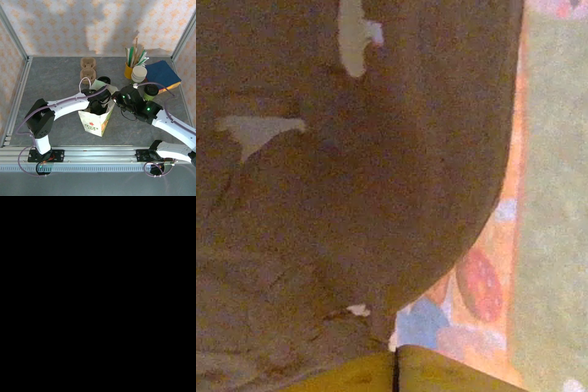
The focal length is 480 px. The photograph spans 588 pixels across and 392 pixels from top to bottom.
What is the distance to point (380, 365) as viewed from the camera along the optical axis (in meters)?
0.082

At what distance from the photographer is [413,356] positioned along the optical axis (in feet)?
0.281

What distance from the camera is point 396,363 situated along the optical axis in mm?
83

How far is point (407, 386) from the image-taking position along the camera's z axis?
7.4 cm

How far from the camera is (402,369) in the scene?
0.079 meters
